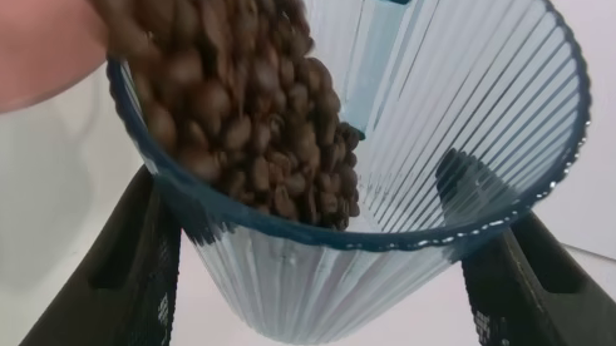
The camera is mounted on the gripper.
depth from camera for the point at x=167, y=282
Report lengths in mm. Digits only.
94

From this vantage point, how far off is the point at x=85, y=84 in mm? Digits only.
214

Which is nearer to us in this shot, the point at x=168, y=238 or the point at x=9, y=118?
point at x=168, y=238

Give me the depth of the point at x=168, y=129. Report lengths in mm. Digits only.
92

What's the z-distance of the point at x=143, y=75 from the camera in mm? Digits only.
86

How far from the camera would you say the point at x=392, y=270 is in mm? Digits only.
68

